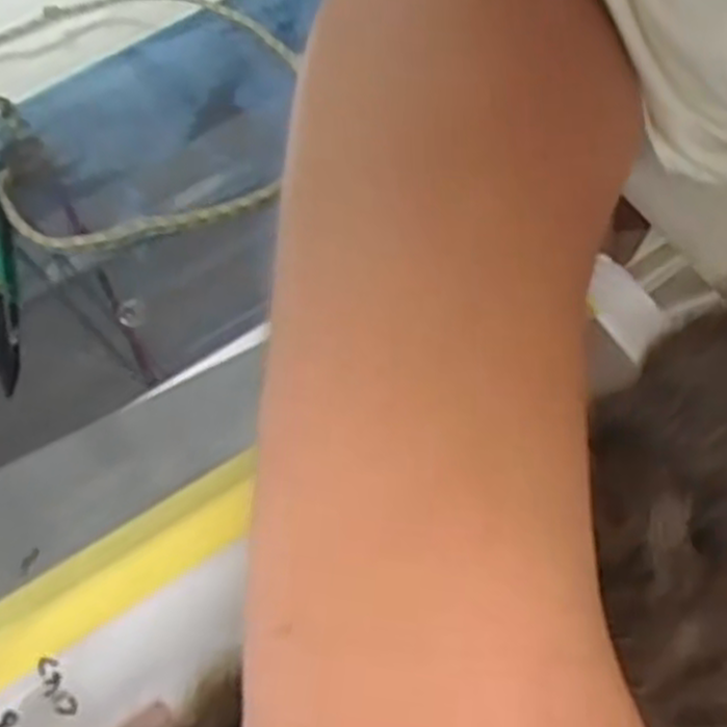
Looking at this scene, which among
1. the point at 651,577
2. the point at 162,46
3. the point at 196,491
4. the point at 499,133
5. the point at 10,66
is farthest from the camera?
the point at 10,66

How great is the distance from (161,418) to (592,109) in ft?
0.56

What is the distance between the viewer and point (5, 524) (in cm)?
27.9

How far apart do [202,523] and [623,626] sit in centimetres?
13.4

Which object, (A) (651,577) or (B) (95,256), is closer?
(A) (651,577)

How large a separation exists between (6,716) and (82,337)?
4.76 inches

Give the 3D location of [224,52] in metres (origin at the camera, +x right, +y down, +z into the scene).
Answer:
(-0.059, -0.133, 0.348)

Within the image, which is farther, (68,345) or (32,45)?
(32,45)

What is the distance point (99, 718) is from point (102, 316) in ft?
0.43

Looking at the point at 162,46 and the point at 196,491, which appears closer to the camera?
the point at 196,491

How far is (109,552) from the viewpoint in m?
0.27

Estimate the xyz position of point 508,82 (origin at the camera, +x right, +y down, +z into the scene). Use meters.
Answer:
(0.040, -0.077, 0.219)

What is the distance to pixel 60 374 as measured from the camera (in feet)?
0.99

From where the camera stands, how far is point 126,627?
0.26 m

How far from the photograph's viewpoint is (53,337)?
30.8 centimetres

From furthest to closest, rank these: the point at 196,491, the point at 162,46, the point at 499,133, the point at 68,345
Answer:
the point at 162,46 → the point at 68,345 → the point at 196,491 → the point at 499,133

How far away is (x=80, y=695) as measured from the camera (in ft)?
0.84

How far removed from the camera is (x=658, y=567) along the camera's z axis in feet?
0.64

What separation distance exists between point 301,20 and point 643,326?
0.638 ft

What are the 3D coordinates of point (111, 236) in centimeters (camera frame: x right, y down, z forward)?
(-9.4, -4.9, 31.9)

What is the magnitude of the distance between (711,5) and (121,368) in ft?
0.72

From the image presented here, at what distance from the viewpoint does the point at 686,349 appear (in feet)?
0.83

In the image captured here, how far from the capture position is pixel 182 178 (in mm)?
329
